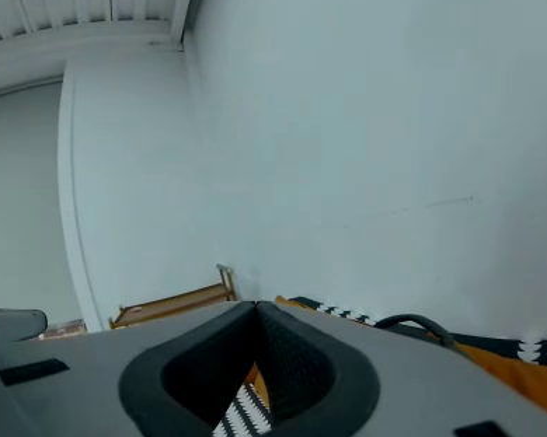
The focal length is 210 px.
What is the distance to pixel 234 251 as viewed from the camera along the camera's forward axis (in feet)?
4.741

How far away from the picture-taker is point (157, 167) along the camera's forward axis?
51.24 inches

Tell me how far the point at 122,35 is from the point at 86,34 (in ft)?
1.055

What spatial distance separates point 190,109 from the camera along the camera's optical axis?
4.731 feet

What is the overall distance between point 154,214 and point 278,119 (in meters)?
1.013

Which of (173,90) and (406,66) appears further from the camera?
(173,90)

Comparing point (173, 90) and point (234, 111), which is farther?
point (173, 90)

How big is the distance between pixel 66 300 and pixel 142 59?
1.971m

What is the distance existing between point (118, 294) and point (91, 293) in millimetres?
174

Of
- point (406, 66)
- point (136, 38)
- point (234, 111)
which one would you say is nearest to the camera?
point (406, 66)

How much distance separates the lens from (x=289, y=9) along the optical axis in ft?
1.801

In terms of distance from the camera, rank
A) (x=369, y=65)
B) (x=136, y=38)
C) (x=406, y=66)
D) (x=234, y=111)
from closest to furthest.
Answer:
(x=406, y=66) < (x=369, y=65) < (x=234, y=111) < (x=136, y=38)

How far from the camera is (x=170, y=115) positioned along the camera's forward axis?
1364mm

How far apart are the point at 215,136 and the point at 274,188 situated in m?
0.718

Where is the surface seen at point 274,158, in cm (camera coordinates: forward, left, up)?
(85.1, -0.5, 24.5)

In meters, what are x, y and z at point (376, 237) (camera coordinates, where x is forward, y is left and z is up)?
(0.536, -0.270, -0.052)

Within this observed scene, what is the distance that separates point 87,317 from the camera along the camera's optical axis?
3.265 ft

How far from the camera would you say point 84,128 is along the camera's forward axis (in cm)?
106.5

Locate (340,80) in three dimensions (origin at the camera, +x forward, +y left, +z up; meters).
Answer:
(0.508, -0.191, 0.376)

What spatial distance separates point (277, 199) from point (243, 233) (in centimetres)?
45.5

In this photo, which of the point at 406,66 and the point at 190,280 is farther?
the point at 190,280

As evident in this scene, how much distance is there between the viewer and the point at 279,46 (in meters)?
0.649

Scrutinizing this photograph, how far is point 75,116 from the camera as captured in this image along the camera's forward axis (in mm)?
1026
